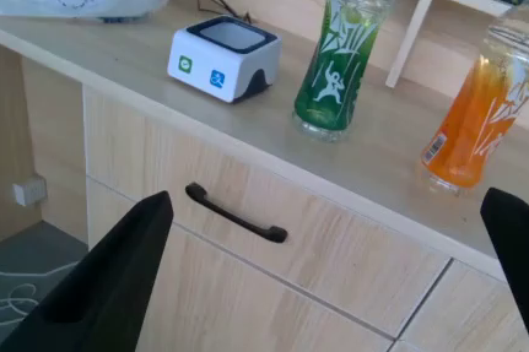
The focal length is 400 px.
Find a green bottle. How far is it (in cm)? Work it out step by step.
Position in the image: (338, 60)
Edge pixels: (313, 54), (363, 71)
Apparent span = √((363 − 313)² + (71 − 54)²) = 53 px
Real span ≈ 5.2 cm
Depth = focal length × real span / apparent span = 400 × 5.2 / 53 = 39.2 cm
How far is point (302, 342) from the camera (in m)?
0.525
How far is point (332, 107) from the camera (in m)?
0.411
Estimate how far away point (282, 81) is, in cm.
52.7
